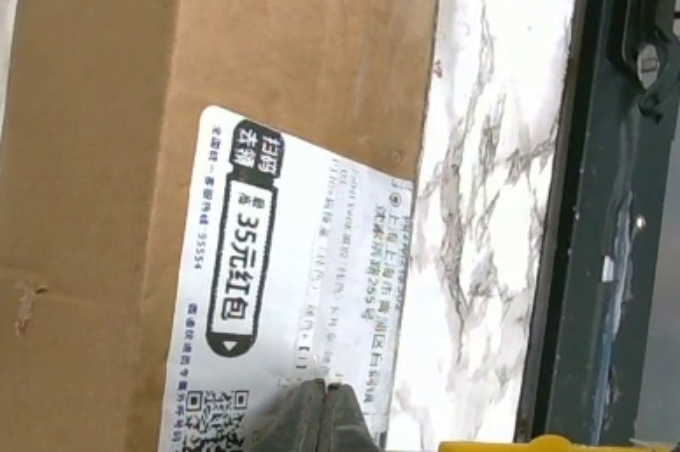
<question>If I add a logo on one half, which half makes it overlap the part of the box located at (x=193, y=16), right or left?
a: right
b: left</question>
<answer>b</answer>
<question>Imagine arms parked at each side of the frame. Which arm, left or right, would need to stretch less to reach the box located at (x=193, y=16)?
a: left
b: right</question>
<answer>a</answer>
